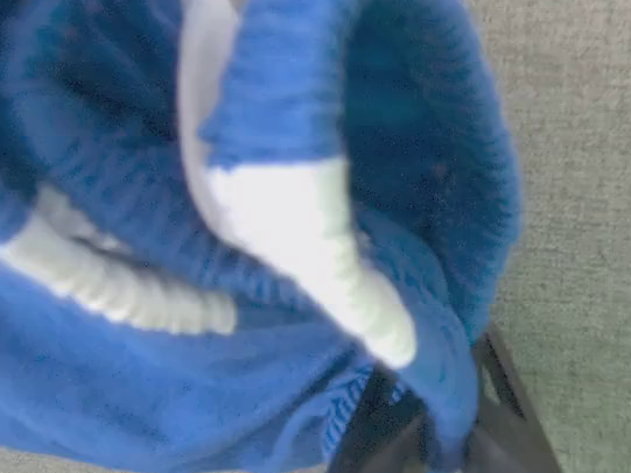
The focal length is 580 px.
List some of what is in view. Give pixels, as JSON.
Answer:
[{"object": "waistband", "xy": [355, 129]}]

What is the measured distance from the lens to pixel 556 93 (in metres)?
0.109

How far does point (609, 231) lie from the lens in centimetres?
10.2

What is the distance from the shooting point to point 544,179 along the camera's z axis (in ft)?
0.358

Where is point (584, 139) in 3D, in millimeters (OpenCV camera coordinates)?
(52, -19, 106)

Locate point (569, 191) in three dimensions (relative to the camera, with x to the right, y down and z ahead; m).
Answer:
(0.049, -0.009, 0.107)

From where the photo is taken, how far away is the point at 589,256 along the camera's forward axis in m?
0.104

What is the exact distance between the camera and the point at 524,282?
4.32 inches

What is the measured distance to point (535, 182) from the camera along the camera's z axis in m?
0.110

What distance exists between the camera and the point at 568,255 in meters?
0.106

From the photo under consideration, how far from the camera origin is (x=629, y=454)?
0.099 meters
